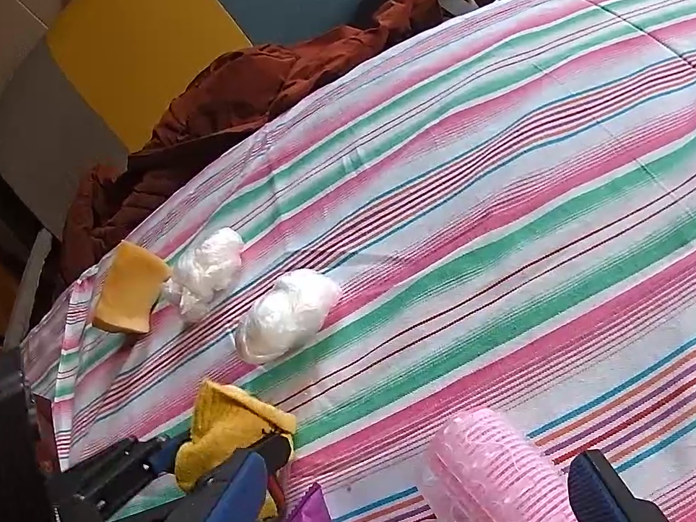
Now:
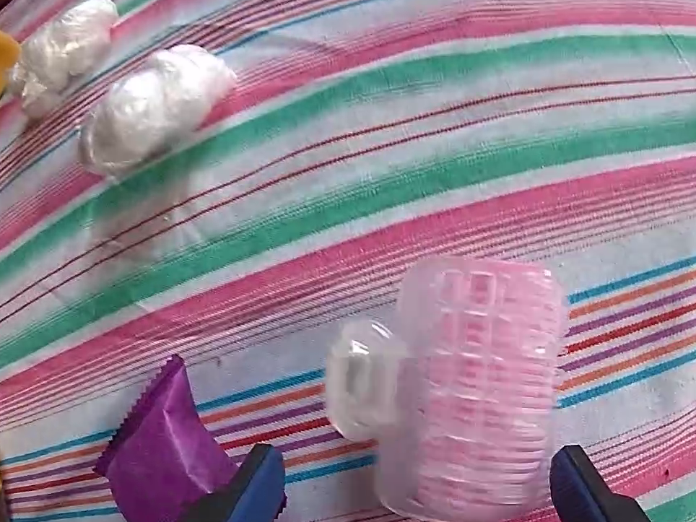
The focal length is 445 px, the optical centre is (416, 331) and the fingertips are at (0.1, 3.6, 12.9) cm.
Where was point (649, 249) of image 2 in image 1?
[648, 349]
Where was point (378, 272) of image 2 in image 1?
[454, 413]
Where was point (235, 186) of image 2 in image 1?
[351, 368]
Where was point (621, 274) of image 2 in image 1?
[628, 375]
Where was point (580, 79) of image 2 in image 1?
[578, 235]
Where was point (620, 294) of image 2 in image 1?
[630, 391]
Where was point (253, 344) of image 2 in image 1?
[372, 472]
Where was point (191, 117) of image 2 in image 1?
[314, 322]
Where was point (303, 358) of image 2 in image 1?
[407, 478]
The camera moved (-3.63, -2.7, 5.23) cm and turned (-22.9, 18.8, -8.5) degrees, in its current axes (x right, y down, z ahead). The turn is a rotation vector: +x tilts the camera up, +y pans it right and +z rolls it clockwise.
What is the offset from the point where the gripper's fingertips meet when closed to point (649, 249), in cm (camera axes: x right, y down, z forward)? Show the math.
Match in image 1: (648, 349)
Lens distortion: large, but it has little effect on this depth
With the camera's turn undone = (648, 349) rotated by (22.9, -18.8, 8.5) degrees = (498, 194)
Parallax in x = 498 - 649 = -151 px
Pixels from centre = 498 - 416 = 82 px
Depth = (focal length * move right - pixels from centre * move ahead) / parallax = (445 * (-3.63) - 82 * 5.23) / (-151) = (-1615.35 - 428.86) / (-151) = -2044.21 / (-151) = 13.5 cm
Right of the camera ≈ 7.9 cm
Down from the camera ≈ -2.8 cm
From the fingertips = (right, down, depth) - fingertips = (7.9, -2.8, 13.5) - (0.1, 3.6, 12.9) = (7.8, -6.4, 0.6) cm
Between the fingers? no
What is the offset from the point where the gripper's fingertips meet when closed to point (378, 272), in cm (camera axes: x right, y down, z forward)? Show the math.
Match in image 1: (454, 413)
Lens distortion: small
With the camera's turn undone = (454, 413) rotated by (22.9, -18.8, 8.5) degrees = (305, 225)
Parallax in x = 305 - 378 = -73 px
Pixels from centre = 305 - 416 = -111 px
Depth = (focal length * move right - pixels from centre * move ahead) / parallax = (445 * (-3.63) - (-111) * 5.23) / (-73) = (-1615.35 - (-580.53)) / (-73) = -1034.82 / (-73) = 14.2 cm
Right of the camera = (x - centre x) * depth / focal length = (378 - 416) * 14.2 / 445 = -1.2 cm
Down from the camera = (y - centre y) * depth / focal length = (272 - 331) * 14.2 / 445 = -1.9 cm
From the fingertips = (right, down, depth) - fingertips = (-1.2, -1.9, 14.2) - (0.1, 3.6, 12.9) = (-1.3, -5.5, 1.3) cm
Between the fingers? no
